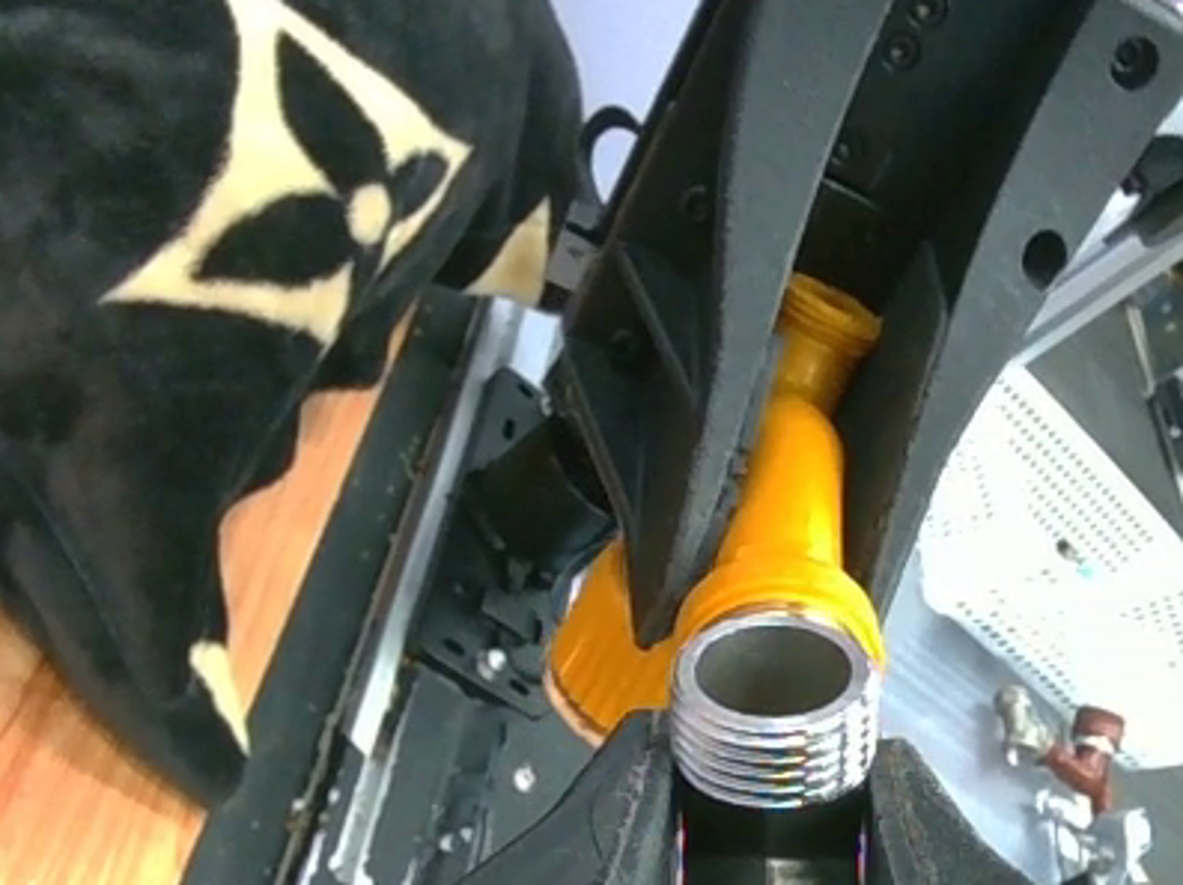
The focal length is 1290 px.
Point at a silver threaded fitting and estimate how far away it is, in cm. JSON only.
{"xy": [773, 671], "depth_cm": 13.7}
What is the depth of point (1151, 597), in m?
1.134
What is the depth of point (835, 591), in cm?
15.9
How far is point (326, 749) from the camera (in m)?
0.485
